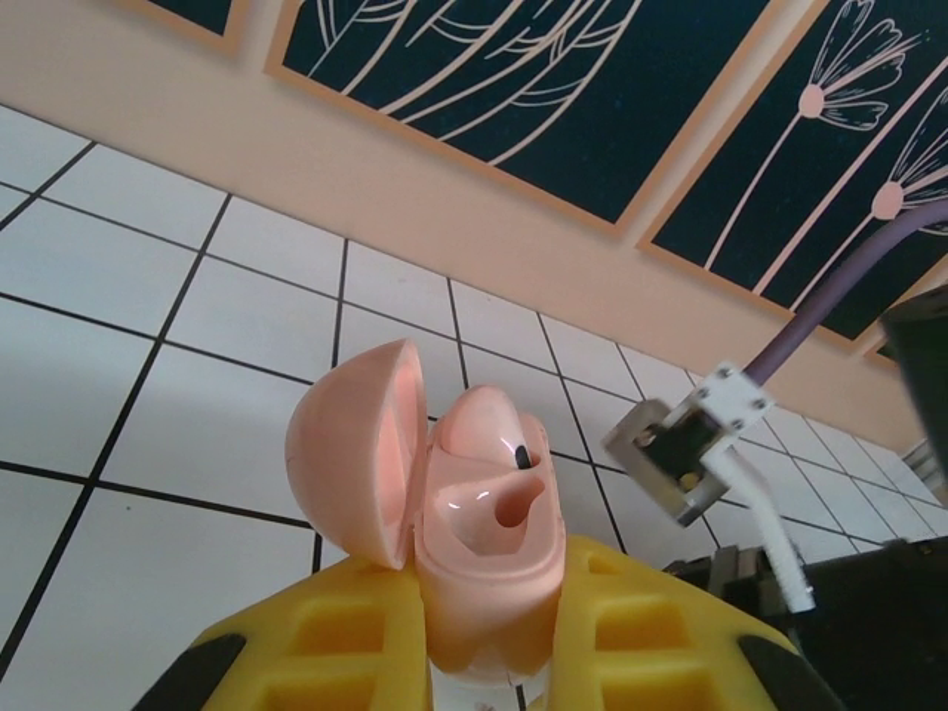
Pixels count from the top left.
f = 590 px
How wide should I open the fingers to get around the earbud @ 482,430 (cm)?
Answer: roughly 1.3 centimetres
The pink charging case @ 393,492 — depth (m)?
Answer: I'd estimate 0.075 metres.
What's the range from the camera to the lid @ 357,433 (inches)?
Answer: It's about 2.8 inches away.
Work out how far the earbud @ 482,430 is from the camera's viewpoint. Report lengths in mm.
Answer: The depth is 93 millimetres.
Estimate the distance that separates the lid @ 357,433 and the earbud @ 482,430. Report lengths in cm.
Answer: It's about 2.7 centimetres.
